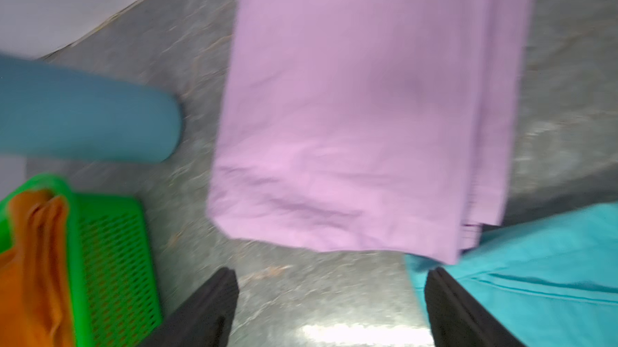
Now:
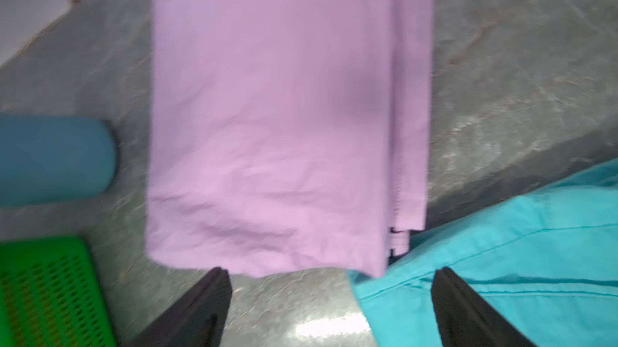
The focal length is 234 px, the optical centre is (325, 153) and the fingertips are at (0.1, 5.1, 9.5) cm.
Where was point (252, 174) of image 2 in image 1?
[324, 154]
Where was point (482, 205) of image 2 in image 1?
[552, 211]
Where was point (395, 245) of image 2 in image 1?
[464, 238]
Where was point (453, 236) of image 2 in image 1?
[527, 236]
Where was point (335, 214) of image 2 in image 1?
[411, 198]
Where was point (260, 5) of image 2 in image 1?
out of view
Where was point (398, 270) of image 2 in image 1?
[465, 263]
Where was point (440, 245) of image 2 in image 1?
[513, 243]
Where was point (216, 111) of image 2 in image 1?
[292, 92]
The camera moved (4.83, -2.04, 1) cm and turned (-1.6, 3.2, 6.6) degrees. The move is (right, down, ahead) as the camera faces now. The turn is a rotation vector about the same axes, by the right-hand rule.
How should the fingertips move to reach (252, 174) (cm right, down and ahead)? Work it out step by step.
Match in image 1: (324, 154)
Lens distortion: small
Corrected for the turn = (324, 154) rotated by (1.6, -3.2, -6.6) degrees = (311, 148)
Parallax in x = 311 - 252 = 59 px
Pixels from centre = 311 - 325 = -14 px
Depth = (focal length * move right - pixels from centre * move ahead) / parallax = (234 * 4.83 - (-14) * 1) / 59 = (1130.22 - (-14)) / 59 = 1144.22 / 59 = 19.4 cm
Right of the camera = (x - centre x) * depth / focal length = (252 - 325) * 19.4 / 234 = -6.1 cm
Down from the camera = (y - centre y) * depth / focal length = (174 - 153) * 19.4 / 234 = 1.7 cm
Offset = (right, down, depth) - fingertips = (-6.1, 1.7, 19.4) - (0.1, 5.1, 9.5) = (-6.2, -3.4, 9.9) cm
Would the fingertips close on that exact spot? no
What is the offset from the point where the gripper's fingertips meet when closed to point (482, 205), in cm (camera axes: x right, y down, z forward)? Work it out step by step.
Match in image 1: (552, 211)
Lens distortion: small
Corrected for the turn = (552, 211) rotated by (1.6, -3.2, -6.6) degrees = (531, 177)
Parallax in x = 531 - 482 = 49 px
Pixels from centre = 531 - 325 = 206 px
Depth = (focal length * move right - pixels from centre * move ahead) / parallax = (234 * 4.83 - 206 * 1) / 49 = (1130.22 - 206) / 49 = 924.22 / 49 = 18.9 cm
Right of the camera: about 12.7 cm
Down from the camera: about 3.9 cm
Offset = (right, down, depth) - fingertips = (12.7, 3.9, 18.9) - (0.1, 5.1, 9.5) = (12.6, -1.2, 9.4) cm
Would the fingertips close on that exact spot? no
